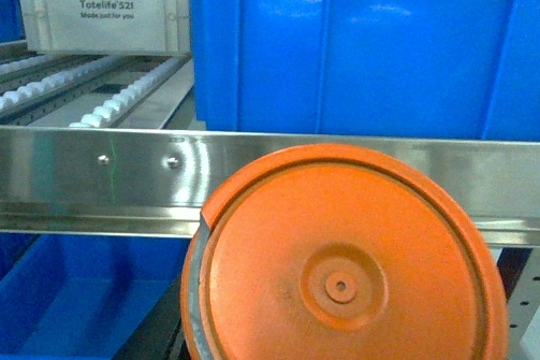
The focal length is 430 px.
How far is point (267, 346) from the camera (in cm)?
6.3
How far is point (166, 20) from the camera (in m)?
0.95
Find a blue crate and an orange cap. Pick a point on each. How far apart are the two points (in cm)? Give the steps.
Blue crate: at (344, 22), depth ~ 30.7 cm
Orange cap: at (344, 298), depth ~ 6.2 cm
Offset in the image plane ~ 13.8 cm
Depth offset = 30.7 - 6.2 = 24.5 cm
Distance = sqrt(offset in the image plane**2 + depth offset**2) = sqrt(13.8**2 + 24.5**2) = 28.1 cm
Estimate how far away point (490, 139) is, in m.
0.34
